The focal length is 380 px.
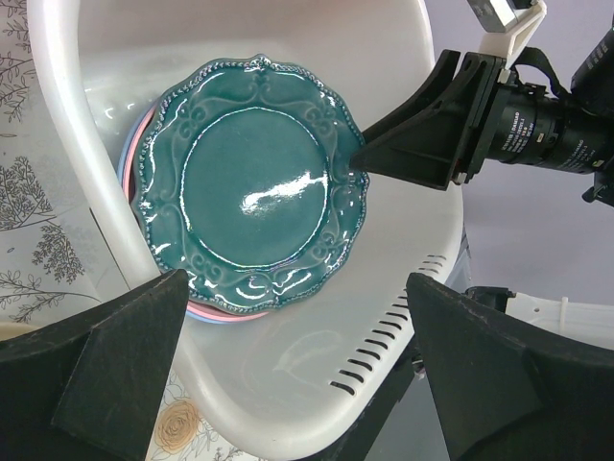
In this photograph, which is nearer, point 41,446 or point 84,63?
point 41,446

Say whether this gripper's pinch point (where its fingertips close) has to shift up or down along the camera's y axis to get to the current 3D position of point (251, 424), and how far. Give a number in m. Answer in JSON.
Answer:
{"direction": "down", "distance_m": 0.068}

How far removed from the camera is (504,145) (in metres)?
0.28

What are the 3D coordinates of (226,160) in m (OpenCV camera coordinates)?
(-0.057, -0.057, 0.296)

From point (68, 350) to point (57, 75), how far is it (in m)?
0.09

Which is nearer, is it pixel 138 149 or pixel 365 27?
pixel 138 149

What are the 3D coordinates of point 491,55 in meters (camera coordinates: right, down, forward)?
(0.137, -0.127, 0.265)

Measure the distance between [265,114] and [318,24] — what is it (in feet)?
0.41

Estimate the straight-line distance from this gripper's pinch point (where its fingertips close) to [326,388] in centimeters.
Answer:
11.6

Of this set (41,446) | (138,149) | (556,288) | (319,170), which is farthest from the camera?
(556,288)

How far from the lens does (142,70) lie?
0.28 meters

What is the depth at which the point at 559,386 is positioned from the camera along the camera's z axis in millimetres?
63

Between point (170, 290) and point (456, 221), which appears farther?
point (456, 221)

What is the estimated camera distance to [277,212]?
0.32 m

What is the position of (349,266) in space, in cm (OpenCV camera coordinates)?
(5.2, 3.4, 39.3)

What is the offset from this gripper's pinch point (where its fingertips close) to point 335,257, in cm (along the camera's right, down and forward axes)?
(3.4, 0.4, 19.3)

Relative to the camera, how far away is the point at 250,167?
307 millimetres

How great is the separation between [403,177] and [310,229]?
9.2cm

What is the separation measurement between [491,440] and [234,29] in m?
0.34

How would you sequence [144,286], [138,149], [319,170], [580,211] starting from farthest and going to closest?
1. [580,211]
2. [319,170]
3. [138,149]
4. [144,286]

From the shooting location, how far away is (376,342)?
269mm

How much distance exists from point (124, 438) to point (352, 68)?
0.38 meters

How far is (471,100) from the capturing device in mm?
266

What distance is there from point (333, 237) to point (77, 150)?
24.5cm

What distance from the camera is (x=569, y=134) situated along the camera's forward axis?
27.1cm

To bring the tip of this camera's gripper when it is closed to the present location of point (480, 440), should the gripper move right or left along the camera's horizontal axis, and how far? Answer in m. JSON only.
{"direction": "right", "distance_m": 0.045}

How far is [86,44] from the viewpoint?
0.24m
